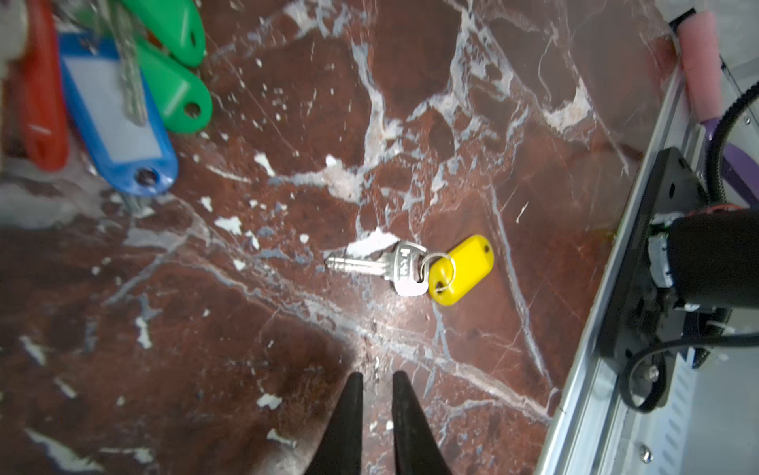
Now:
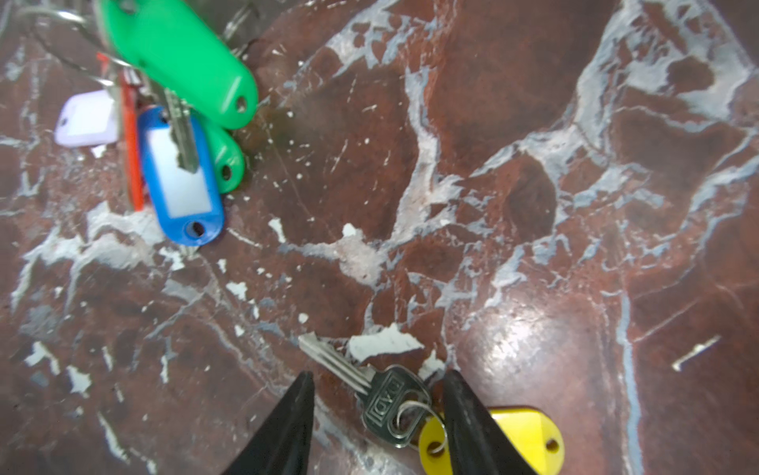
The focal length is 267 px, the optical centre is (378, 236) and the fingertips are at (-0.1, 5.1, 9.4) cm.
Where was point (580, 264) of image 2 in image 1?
[471, 172]
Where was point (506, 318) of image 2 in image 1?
[442, 210]
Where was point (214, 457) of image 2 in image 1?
[232, 401]
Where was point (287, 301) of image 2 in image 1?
[286, 226]
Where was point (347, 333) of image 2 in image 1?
[344, 242]
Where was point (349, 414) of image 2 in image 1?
[358, 306]
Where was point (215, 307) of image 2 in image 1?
[206, 248]
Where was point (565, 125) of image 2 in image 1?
[449, 92]
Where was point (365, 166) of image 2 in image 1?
[334, 111]
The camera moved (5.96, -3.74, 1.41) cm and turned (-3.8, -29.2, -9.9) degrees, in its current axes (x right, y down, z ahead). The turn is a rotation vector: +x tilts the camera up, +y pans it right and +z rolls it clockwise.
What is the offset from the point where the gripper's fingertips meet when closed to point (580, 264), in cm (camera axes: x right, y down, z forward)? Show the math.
In image 1: (471, 172)
Lens distortion: small
With the camera's turn undone = (471, 172) rotated by (3.8, 29.2, 9.9) degrees = (703, 160)
Shift in x = 703 − 580 = 123 px
Pixels from centre = 703 − 378 = 325 px
Depth = (focal length × move right − pixels from centre × move ahead) ÷ shift = (267 × 5.96 − 325 × 1.41) ÷ 123 = (1591.32 − 458.25) ÷ 123 = 1133.07 ÷ 123 = 9.2 cm
Right of the camera = (x − centre x) × depth ÷ focal length = (580 − 378) × 9.2 ÷ 267 = 7.0 cm
Down from the camera = (y − centre y) × depth ÷ focal length = (264 − 236) × 9.2 ÷ 267 = 1.0 cm
Offset = (right, down, depth) − fingertips = (7.0, 1.0, 9.2) − (-0.1, 5.1, 9.4) = (7.1, -4.1, -0.2) cm
Between the fingers? no
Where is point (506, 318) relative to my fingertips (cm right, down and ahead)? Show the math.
In image 1: (442, 210)
Lens distortion: small
With the camera's turn undone = (442, 210) rotated by (3.8, 29.2, 9.9) degrees = (632, 210)
Shift in x = 632 − 506 = 126 px
Pixels from centre = 632 − 378 = 254 px
Depth = (focal length × move right − pixels from centre × move ahead) ÷ shift = (267 × 5.96 − 254 × 1.41) ÷ 126 = (1591.32 − 358.14) ÷ 126 = 1233.18 ÷ 126 = 9.8 cm
Right of the camera ≈ 4.7 cm
Down from the camera ≈ 2.8 cm
Offset = (right, down, depth) − fingertips = (4.7, 2.8, 9.8) − (-0.1, 5.1, 9.4) = (4.8, -2.3, 0.4) cm
Between the fingers? no
